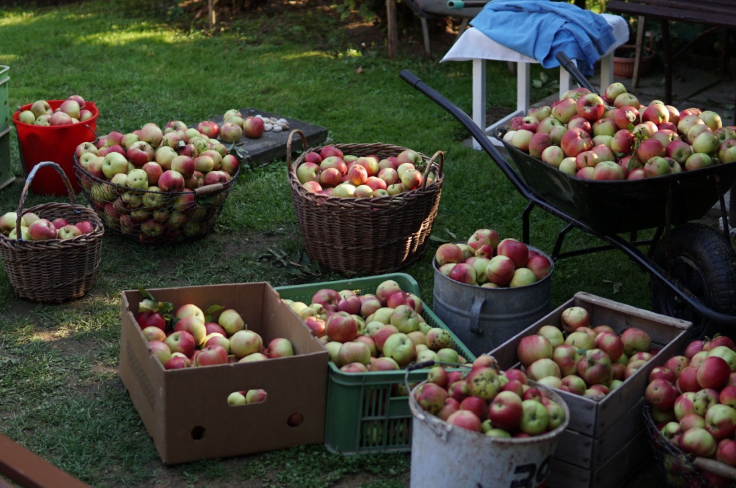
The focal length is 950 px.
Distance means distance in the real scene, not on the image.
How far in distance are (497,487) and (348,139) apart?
11.8 ft

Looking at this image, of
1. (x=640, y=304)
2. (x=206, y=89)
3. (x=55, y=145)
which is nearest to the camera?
(x=640, y=304)

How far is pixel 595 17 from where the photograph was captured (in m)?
5.33

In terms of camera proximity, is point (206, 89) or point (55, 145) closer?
point (55, 145)

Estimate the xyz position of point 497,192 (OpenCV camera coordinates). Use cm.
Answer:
(72, -28, 522)

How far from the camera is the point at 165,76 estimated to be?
7.11 metres

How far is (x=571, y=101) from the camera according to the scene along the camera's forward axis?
3888 millimetres

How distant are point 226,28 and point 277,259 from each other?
4427mm

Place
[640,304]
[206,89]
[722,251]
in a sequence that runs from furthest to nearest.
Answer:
[206,89] → [640,304] → [722,251]

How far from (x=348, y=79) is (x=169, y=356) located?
14.2ft

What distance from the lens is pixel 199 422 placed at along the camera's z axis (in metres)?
3.06

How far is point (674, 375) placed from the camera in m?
2.99

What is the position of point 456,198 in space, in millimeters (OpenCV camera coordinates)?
(483, -251, 5171)

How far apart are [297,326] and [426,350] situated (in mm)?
450

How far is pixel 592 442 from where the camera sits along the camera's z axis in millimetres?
2848

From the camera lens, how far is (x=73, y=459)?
3.14 metres

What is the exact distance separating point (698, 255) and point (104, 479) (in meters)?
2.22

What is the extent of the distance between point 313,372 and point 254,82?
432cm

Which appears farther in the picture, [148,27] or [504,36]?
[148,27]

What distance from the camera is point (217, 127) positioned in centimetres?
527

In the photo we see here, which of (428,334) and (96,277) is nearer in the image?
(428,334)

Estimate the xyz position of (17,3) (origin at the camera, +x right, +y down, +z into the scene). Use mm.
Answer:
(-3482, -2389, 9370)

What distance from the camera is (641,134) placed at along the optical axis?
3589mm
